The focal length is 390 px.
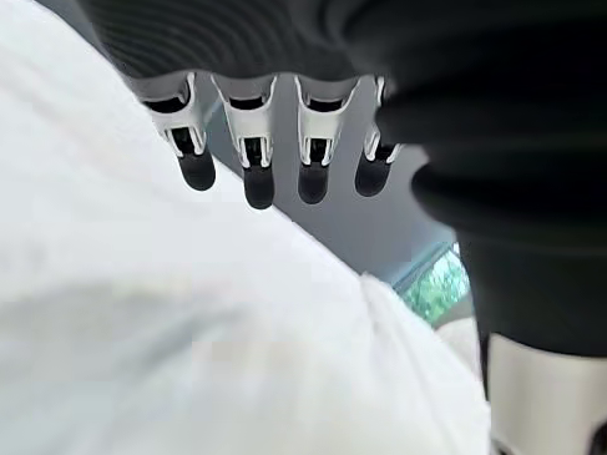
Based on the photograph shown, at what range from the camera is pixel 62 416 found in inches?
6.08

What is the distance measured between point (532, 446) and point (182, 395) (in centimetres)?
16.9

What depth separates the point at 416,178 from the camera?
0.07 metres

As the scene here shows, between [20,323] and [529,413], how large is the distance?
202 mm

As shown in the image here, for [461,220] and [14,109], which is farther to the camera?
[14,109]

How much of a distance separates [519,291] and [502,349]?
16mm

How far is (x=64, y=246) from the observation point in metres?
0.22

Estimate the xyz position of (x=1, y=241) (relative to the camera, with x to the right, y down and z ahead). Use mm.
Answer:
(-161, 7, 200)

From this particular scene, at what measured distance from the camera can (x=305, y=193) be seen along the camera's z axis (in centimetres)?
20.1

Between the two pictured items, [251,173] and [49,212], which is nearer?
[251,173]

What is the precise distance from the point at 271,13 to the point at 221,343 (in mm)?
208

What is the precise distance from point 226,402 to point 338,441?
0.08 m

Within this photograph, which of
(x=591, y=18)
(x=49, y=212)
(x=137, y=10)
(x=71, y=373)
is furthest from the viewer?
(x=49, y=212)

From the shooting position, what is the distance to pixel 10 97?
300 mm

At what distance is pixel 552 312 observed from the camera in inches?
2.42

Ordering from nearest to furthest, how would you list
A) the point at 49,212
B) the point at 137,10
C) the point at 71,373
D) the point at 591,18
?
the point at 591,18
the point at 137,10
the point at 71,373
the point at 49,212

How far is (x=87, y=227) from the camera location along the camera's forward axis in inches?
9.72

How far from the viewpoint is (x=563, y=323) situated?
0.06 m

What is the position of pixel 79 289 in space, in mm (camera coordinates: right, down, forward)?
(-124, 34, 206)

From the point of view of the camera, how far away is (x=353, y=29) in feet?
0.20

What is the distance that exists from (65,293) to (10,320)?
31 millimetres

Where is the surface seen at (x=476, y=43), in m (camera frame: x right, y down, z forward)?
(0.022, -0.023, 0.053)
